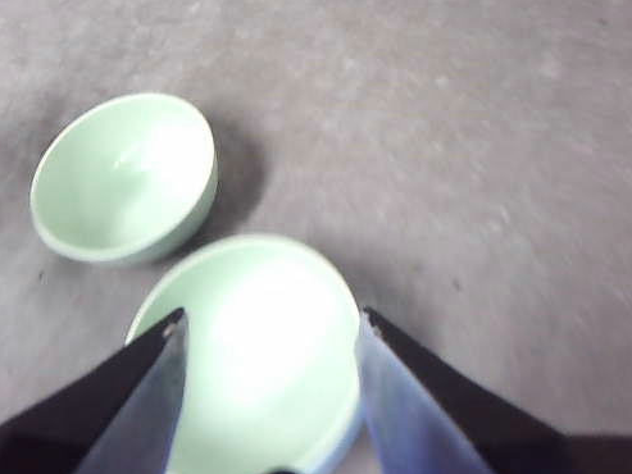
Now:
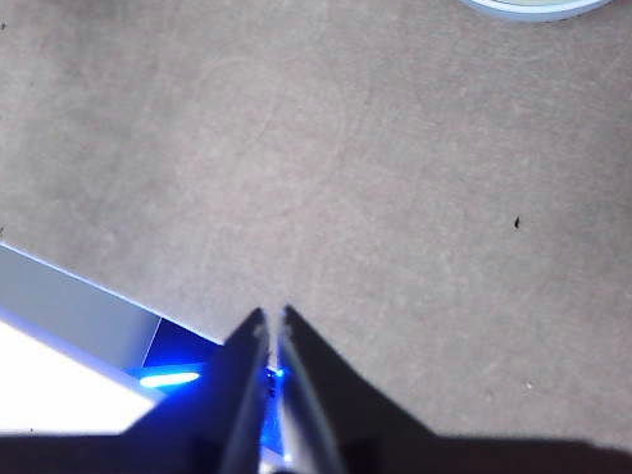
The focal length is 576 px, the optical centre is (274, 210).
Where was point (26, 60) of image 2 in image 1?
[54, 315]
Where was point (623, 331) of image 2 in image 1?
out of view
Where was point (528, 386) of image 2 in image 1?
out of view
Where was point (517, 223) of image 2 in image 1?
out of view
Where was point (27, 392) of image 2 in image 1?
out of view
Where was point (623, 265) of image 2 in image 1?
out of view
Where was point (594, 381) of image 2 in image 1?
out of view
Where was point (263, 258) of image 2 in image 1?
out of view
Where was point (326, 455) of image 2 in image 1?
on the gripper
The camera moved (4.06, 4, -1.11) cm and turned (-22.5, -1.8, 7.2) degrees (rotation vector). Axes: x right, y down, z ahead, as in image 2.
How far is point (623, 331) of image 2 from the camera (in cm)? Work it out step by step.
Same point in image 1: out of view, so can't triangulate
Depth by eye ~ 29.7 cm
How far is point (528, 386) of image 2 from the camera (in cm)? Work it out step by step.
Same point in image 1: out of view, so can't triangulate
Depth by eye ~ 30.7 cm
